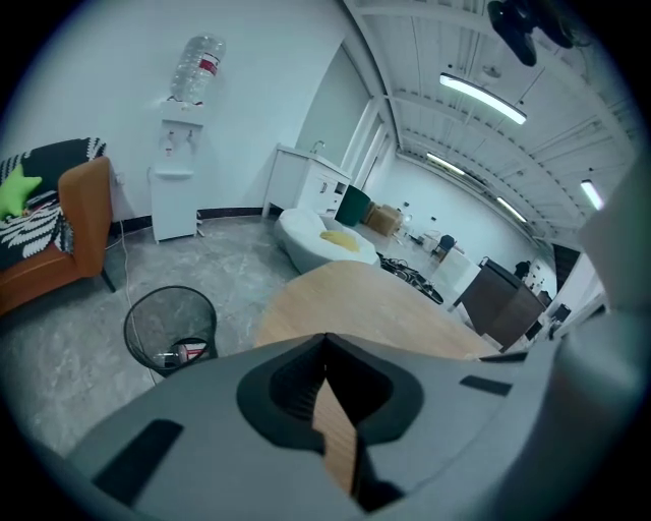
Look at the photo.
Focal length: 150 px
1. Is the point at <454, 185> less than 2 m out from the lens? (Y/N)
N
2. closest to cam between the point at <440, 255> and the point at <301, 182>? Use a full sentence.
In the depth comparison of the point at <440, 255> and the point at <301, 182>, the closer one is the point at <301, 182>.
3. Which is closest to the camera between the point at <396, 277> and the point at <402, 150>? Use a full sentence.
Measured from the camera, the closer of the point at <396, 277> and the point at <402, 150> is the point at <396, 277>.
4. Has the point at <416, 190> got more than 3 m of space between it and the camera? (Y/N)
Y
5. depth from camera for the point at <409, 171>
Use a full sentence.
The range from the camera to the point at <409, 171> is 4.66 m.
